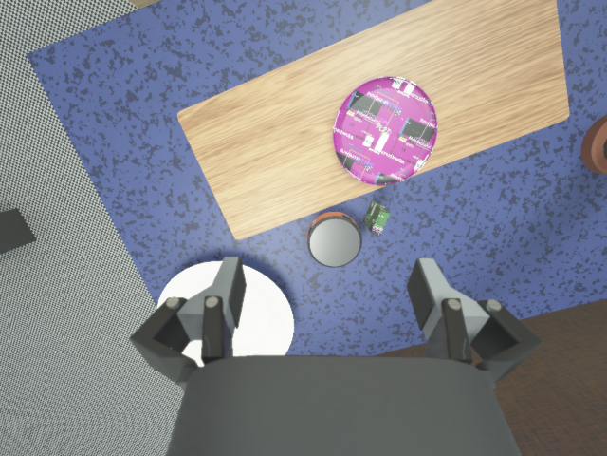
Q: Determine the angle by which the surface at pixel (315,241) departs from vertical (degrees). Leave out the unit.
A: 89
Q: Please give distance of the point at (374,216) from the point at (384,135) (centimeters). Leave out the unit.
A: 12.1
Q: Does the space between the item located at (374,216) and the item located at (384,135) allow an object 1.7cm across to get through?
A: Yes
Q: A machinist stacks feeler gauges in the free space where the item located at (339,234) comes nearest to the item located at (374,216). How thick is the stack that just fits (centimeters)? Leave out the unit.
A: 1.2
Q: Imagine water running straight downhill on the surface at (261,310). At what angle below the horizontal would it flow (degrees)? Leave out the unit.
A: 0
